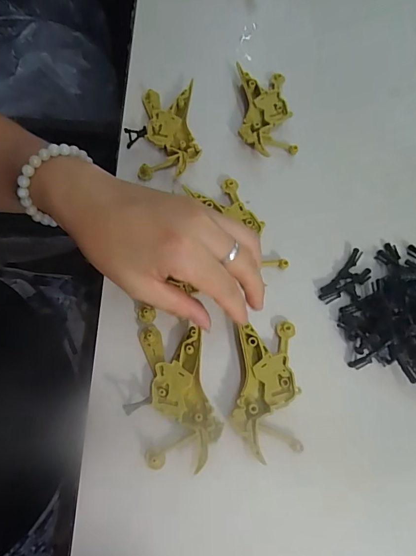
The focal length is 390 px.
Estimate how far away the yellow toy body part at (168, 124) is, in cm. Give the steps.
Edge pixels: (148, 89), (148, 181)
Actual size ~ 8.4 cm
Size in the image = 181 - 89 = 92 px
Distance from the camera = focal length * actual size / size in the image = 390 * 8.4 / 92 = 35.6 cm
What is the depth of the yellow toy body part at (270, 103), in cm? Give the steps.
Edge pixels: (237, 62), (294, 154)
Actual size ~ 10.1 cm
Size in the image = sqrt((294 - 237)**2 + (154 - 62)**2) = 108 px
Distance from the camera = focal length * actual size / size in the image = 390 * 10.1 / 108 = 36.5 cm
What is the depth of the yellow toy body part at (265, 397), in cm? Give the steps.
Edge pixels: (253, 328), (261, 462)
Actual size ~ 9.9 cm
Size in the image = sqrt((261 - 253)**2 + (462 - 328)**2) = 134 px
Distance from the camera = focal length * actual size / size in the image = 390 * 9.9 / 134 = 28.8 cm
